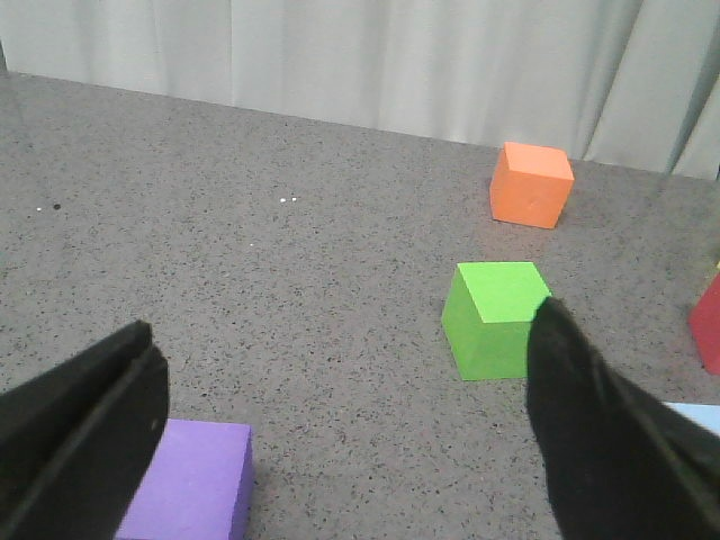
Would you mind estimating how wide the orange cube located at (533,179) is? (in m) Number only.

0.078

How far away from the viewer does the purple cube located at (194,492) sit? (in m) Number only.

0.261

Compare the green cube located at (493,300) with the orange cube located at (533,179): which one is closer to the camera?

green cube

